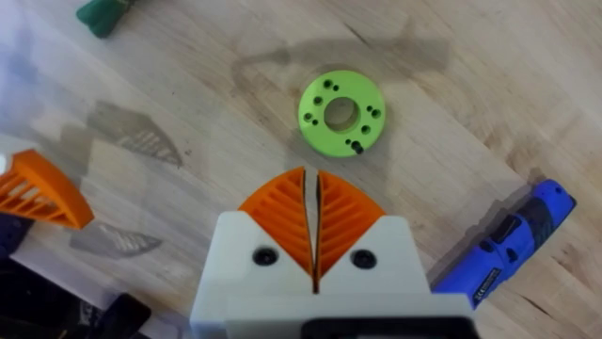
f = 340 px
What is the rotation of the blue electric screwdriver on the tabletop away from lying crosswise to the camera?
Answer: 50°
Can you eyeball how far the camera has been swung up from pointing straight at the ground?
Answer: 19°
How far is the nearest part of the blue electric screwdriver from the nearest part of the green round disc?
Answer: 0.177 metres
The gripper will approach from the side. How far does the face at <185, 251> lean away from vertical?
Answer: 90°
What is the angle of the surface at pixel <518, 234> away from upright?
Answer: 67°
